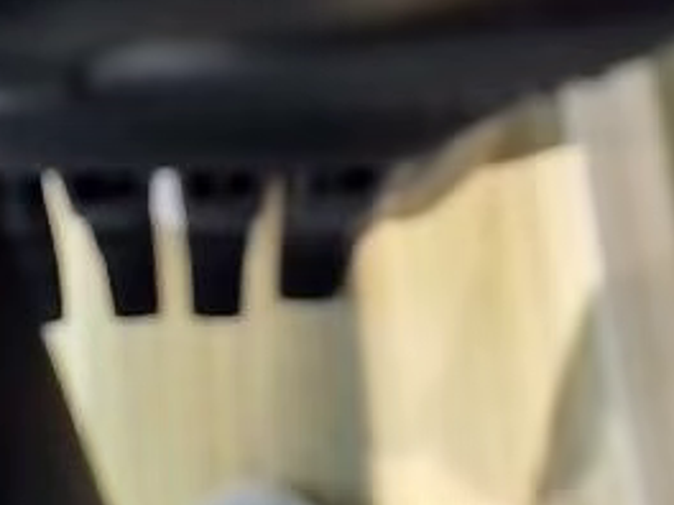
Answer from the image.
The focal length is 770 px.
**farther from camera: the spot at (x=568, y=164) or the spot at (x=42, y=391)? Reply in plain English.**
As for the spot at (x=568, y=164) and the spot at (x=42, y=391), the farther away is the spot at (x=568, y=164).

**Calculate the distance from the spot at (x=42, y=391) to the spot at (x=218, y=269). Reply in plain English.**
The segment joining the spot at (x=42, y=391) and the spot at (x=218, y=269) has a length of 2.2 inches.

**How far is the spot at (x=90, y=460) from where the picture was taken? Reply in plain English.**
From the lens, the spot at (x=90, y=460) is about 3.3 inches away.

**Give me the direct distance from the spot at (x=568, y=164) to the spot at (x=315, y=263). Reply in plain English.**
The segment joining the spot at (x=568, y=164) and the spot at (x=315, y=263) has a length of 1.7 inches.

**I want to know how far the spot at (x=476, y=113) is from the spot at (x=534, y=184). Reply in plain English.**
The Euclidean distance from the spot at (x=476, y=113) to the spot at (x=534, y=184) measures 2.8 inches.

**Check if the spot at (x=218, y=269) is closer to camera than the spot at (x=476, y=113).**
No.

